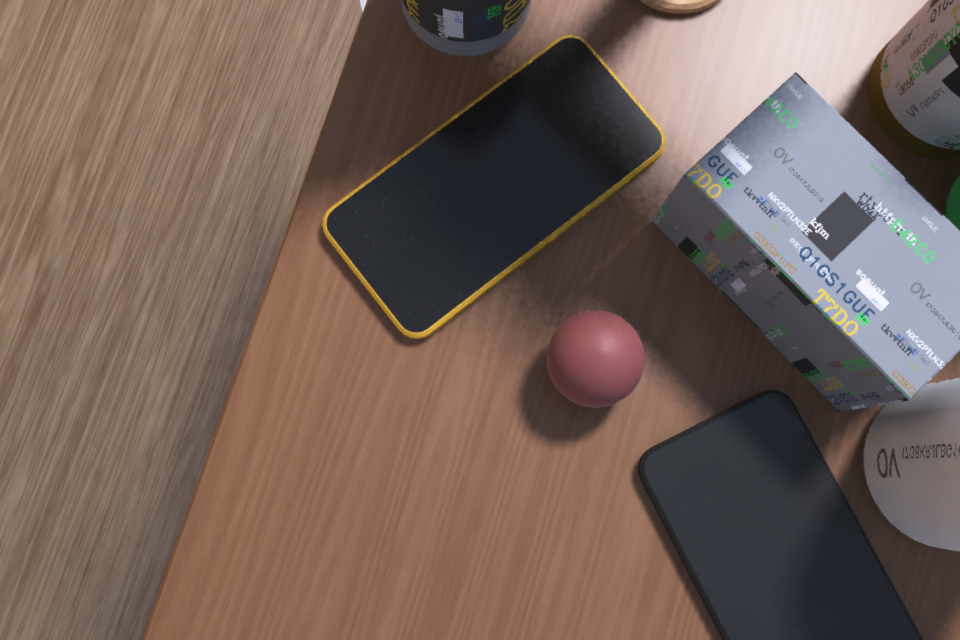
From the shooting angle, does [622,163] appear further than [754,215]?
Yes

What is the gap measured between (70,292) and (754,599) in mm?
591

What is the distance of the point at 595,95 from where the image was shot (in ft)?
1.432

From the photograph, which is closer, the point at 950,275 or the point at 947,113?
the point at 950,275

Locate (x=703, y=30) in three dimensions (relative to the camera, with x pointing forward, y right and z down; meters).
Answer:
(0.451, 0.110, -0.143)

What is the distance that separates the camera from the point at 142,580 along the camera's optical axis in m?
1.150

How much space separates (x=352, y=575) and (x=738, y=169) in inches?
9.47

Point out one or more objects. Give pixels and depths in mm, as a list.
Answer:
- box [823,249]: 361 mm
- phone [493,186]: 429 mm

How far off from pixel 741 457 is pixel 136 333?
2.211 ft

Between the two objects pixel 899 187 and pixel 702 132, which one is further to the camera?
pixel 702 132

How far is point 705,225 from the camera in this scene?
388 mm

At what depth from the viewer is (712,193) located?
365 millimetres

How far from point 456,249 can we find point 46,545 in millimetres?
624

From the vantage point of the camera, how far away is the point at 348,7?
4.220ft

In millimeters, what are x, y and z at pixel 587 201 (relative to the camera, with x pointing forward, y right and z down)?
(428, 50, -55)

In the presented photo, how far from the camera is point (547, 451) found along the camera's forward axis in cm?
41.7

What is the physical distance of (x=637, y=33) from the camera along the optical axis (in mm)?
451

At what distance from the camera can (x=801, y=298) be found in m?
0.364
